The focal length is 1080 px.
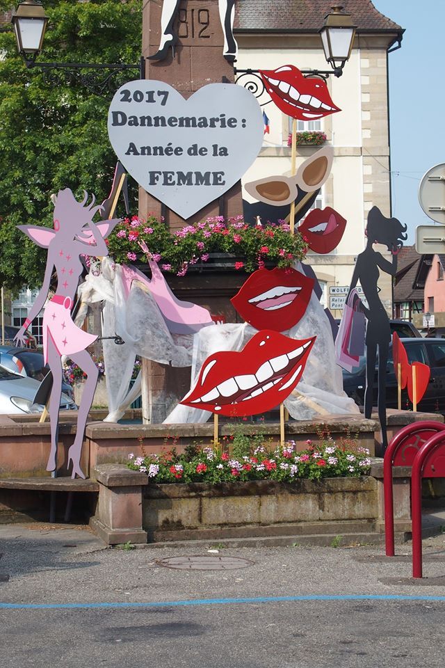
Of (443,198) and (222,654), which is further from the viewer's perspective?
(443,198)

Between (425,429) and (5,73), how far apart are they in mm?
23411

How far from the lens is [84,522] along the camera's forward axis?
10.1 m

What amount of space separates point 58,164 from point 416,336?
10.5 metres

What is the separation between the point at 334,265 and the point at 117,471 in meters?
31.1

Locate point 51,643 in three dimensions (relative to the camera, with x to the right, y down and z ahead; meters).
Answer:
(-0.93, 1.68, 5.86)

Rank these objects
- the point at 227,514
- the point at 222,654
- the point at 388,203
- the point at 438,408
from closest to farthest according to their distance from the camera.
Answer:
1. the point at 222,654
2. the point at 227,514
3. the point at 438,408
4. the point at 388,203

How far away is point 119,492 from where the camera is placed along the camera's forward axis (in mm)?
8703

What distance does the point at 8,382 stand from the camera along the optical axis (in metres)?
15.9

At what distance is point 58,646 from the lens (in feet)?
19.0

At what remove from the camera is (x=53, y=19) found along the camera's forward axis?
28.3 metres

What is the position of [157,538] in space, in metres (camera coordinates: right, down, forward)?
(-0.53, 1.68, 8.80)

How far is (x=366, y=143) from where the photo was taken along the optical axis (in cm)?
4000

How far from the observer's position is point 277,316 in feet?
33.0

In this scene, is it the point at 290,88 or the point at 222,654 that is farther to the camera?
the point at 290,88

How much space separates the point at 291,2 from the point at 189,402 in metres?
34.5

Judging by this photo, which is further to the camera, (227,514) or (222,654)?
(227,514)

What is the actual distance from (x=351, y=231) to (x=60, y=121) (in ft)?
48.1

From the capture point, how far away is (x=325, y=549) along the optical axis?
8844mm

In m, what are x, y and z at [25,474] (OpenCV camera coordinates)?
(-1.85, 1.32, 10.09)

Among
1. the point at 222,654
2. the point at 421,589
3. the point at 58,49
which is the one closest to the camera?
the point at 222,654

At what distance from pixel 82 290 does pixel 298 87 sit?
9.78 ft

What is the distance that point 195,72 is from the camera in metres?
11.3
